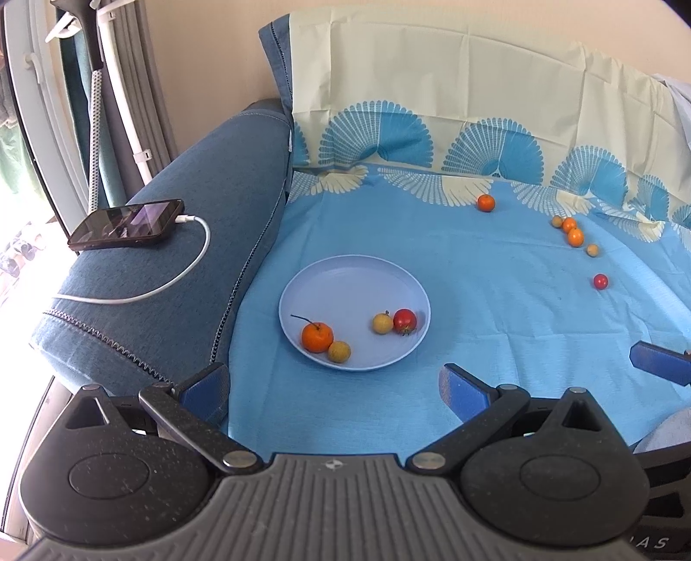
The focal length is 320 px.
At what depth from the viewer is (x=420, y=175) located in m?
0.68

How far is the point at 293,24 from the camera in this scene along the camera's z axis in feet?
1.78

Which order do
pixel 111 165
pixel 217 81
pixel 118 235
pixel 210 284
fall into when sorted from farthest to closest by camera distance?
pixel 217 81, pixel 111 165, pixel 210 284, pixel 118 235

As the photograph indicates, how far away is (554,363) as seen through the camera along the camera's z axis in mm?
361

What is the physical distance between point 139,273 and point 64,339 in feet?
0.35

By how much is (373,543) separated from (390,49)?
2.514 feet

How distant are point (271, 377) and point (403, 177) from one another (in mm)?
532

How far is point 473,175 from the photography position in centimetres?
68.9

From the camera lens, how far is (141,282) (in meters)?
0.28

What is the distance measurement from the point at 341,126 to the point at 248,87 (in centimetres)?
39.1

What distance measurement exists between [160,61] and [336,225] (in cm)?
83.9

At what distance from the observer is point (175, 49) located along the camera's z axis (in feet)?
2.27

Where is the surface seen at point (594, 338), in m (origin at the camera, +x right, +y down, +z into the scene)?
(0.402, 0.077, 0.379)

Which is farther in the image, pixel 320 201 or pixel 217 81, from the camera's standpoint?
pixel 217 81

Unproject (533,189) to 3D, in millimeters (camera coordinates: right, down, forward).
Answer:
(464, -235, 630)

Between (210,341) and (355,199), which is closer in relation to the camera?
(210,341)

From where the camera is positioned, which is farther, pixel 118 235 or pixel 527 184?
pixel 527 184

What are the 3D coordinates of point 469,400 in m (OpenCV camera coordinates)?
(0.050, 0.042, 0.110)

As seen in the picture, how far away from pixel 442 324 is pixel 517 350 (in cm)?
11.5

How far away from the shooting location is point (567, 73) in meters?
0.49

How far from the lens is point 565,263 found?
49.8 cm

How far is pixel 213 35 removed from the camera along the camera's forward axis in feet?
2.19

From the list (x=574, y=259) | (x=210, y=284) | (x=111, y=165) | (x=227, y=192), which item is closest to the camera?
(x=210, y=284)
